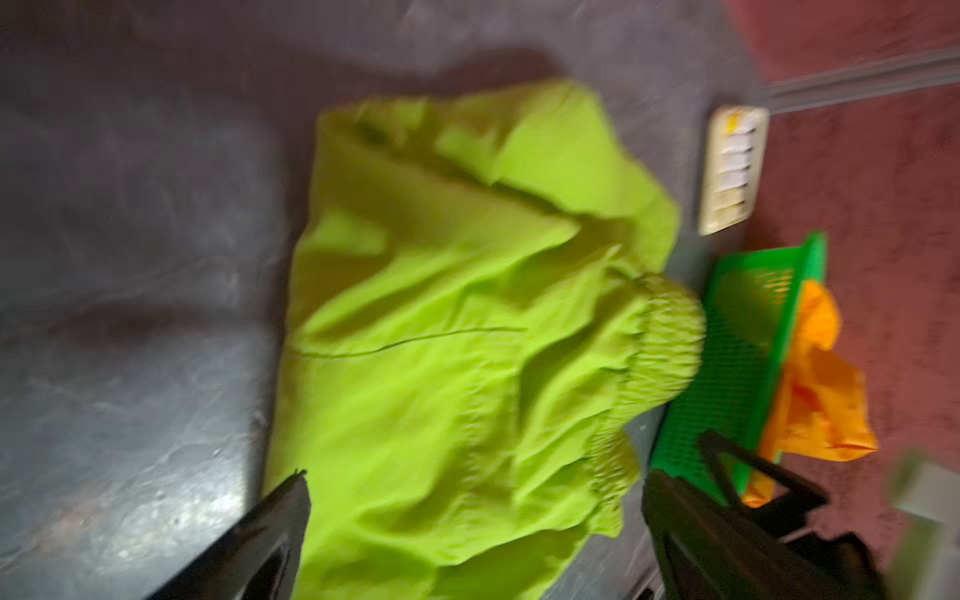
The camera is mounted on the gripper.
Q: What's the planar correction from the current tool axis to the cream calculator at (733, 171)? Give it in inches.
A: right: 11.6 in, up: 1.4 in
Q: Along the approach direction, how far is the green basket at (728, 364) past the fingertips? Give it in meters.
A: 0.254 m
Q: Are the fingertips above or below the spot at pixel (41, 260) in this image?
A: below
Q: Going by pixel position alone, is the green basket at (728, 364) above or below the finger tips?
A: above
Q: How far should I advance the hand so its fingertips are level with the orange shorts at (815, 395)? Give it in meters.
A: 0.199 m
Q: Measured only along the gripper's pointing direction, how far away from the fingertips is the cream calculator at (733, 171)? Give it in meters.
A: 0.335 m
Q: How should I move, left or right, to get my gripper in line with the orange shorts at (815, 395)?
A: right
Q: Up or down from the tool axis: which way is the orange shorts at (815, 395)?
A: down
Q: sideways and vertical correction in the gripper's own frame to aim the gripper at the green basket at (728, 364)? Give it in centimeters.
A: right: 29.8 cm, down: 15.3 cm
